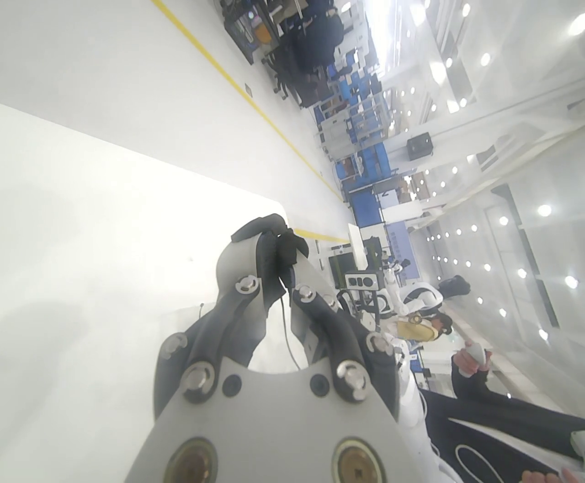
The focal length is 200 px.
Range to the spot at pixel 145,249? Tell me briefly. About 30.9 cm.
Estimate the camera's range to the spot at pixel 73,345. Tell me briefly. Close to 21.8 cm.
Which is farther out, the spot at pixel 44,172 or the spot at pixel 251,209? Tell me briefly. The spot at pixel 251,209 is further away.
Depth to the spot at pixel 299,110, please. Tell me briefly. Estimated at 424.4 cm.
Of the spot at pixel 449,185 and the spot at pixel 297,44, which has the smaller depth? Tell me briefly. The spot at pixel 297,44 sits closer.
Estimate, in the real 3D scene, the distance from the spot at pixel 145,249 to the spot at pixel 299,110. Tell me briefly. Just about 481.5 cm.
